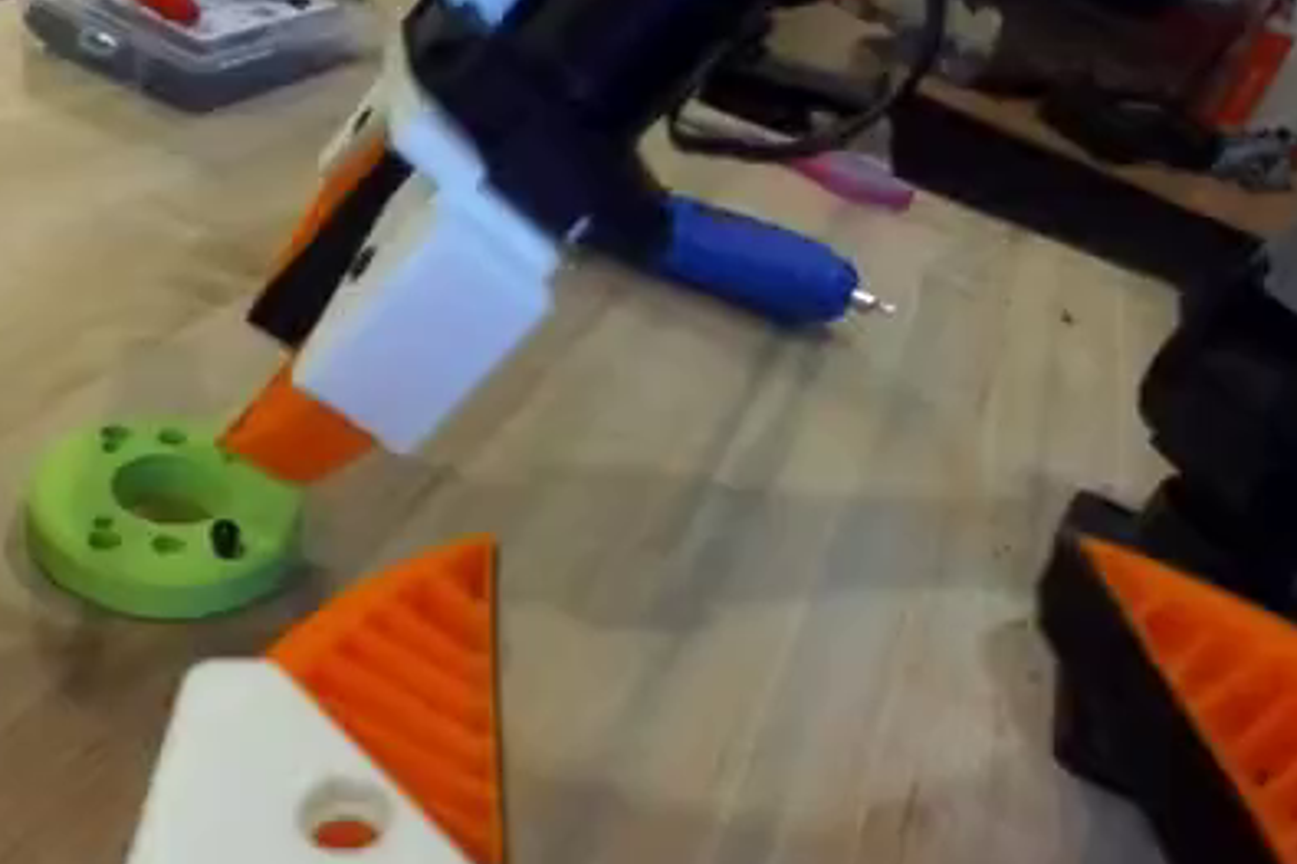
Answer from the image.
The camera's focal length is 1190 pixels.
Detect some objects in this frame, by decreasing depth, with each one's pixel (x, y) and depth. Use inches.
1. pink marker: [858, 179]; 34.3 in
2. green plastic ring: [152, 517]; 16.0 in

